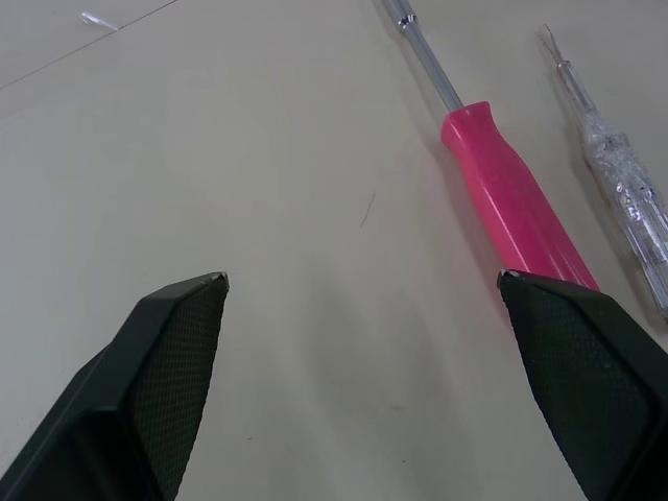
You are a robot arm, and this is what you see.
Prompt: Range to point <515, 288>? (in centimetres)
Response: Approximately 9.3 cm.

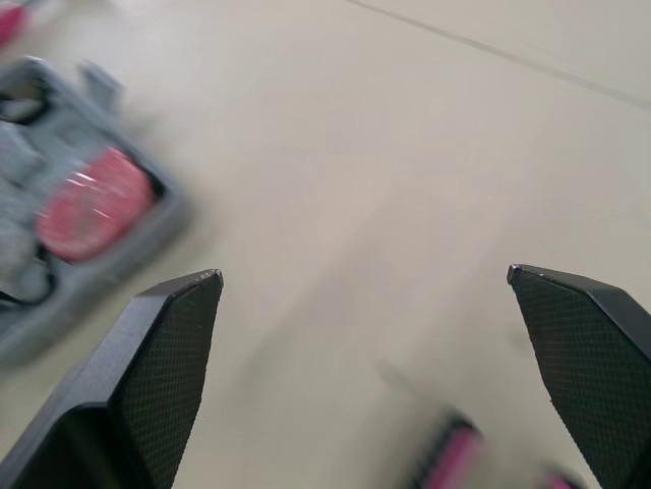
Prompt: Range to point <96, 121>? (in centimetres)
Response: Approximately 25.4 cm.

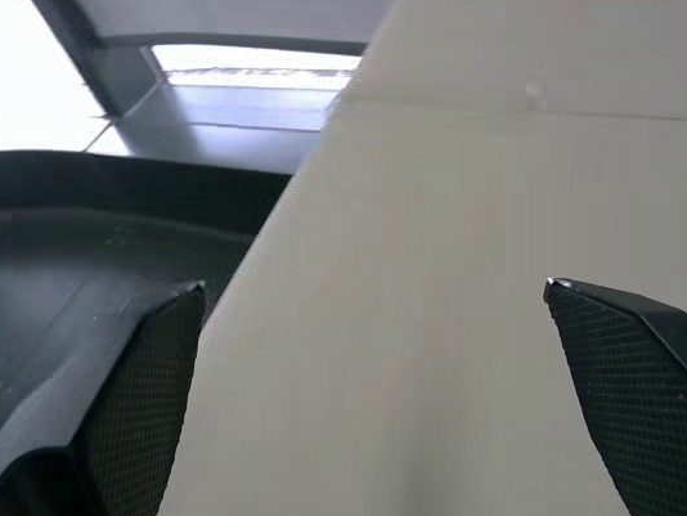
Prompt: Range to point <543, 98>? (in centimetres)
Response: Approximately 29.3 cm.

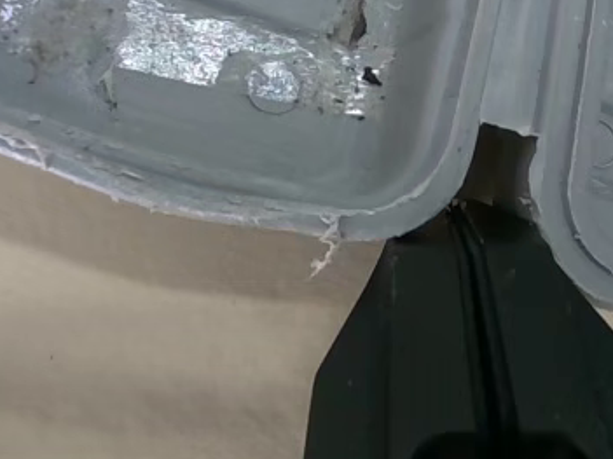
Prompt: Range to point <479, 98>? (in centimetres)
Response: Approximately 8.6 cm.

